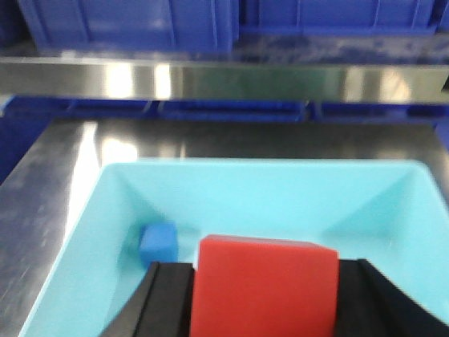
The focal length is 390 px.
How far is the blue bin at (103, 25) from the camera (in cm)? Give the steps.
Real size ≈ 31.6 cm
Opposite edges: (29, 25), (237, 25)
Size in the image = 237 - 29 = 208 px
Depth = focal length × real size / size in the image = 390 × 31.6 / 208 = 59.2 cm
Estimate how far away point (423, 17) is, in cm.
70.6
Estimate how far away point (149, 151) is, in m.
0.570
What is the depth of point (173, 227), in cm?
40.8
